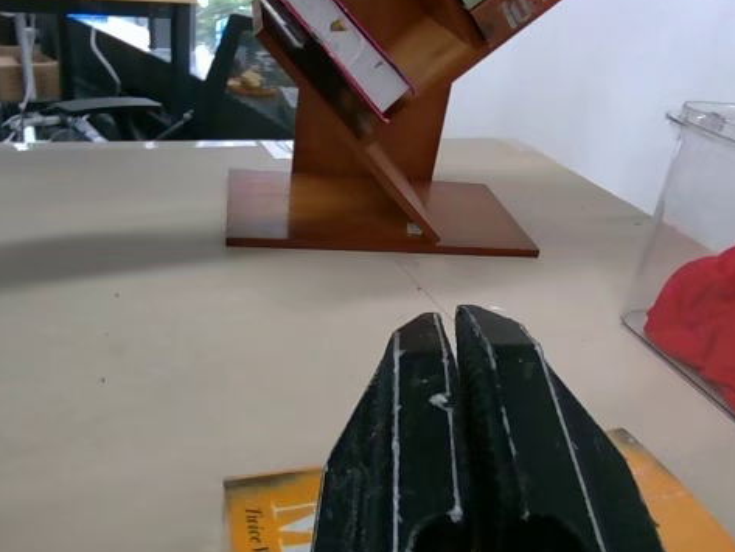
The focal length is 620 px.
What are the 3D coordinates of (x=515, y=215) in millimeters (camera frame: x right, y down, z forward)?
(164, -67, 669)

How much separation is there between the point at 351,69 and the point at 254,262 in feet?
0.61

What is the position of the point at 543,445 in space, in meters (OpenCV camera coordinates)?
(0.019, 0.018, 0.064)

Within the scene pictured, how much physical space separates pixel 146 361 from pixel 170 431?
6.6cm

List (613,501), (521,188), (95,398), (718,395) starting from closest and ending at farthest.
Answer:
(613,501)
(95,398)
(718,395)
(521,188)

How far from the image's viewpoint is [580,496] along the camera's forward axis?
60 millimetres

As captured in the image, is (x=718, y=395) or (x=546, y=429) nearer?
(x=546, y=429)

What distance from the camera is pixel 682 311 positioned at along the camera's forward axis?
1.433 feet

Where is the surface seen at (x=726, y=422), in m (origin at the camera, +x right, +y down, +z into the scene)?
(0.243, 0.099, 0.402)

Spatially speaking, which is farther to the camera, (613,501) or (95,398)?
(95,398)

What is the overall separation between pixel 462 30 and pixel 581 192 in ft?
1.15

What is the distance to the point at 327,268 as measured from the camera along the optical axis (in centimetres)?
52.2

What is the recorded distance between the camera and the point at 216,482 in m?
0.32

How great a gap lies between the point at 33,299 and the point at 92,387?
113 mm

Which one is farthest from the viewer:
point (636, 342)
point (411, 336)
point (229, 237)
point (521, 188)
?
point (521, 188)

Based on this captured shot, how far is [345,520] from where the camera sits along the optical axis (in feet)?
0.21

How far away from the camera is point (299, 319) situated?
17.73 inches

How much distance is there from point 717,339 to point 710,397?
1.69 inches

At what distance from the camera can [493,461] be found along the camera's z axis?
6.4cm

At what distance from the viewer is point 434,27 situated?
1.934 feet

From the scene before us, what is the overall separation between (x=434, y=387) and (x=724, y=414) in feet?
1.38

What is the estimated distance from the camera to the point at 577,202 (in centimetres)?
73.0
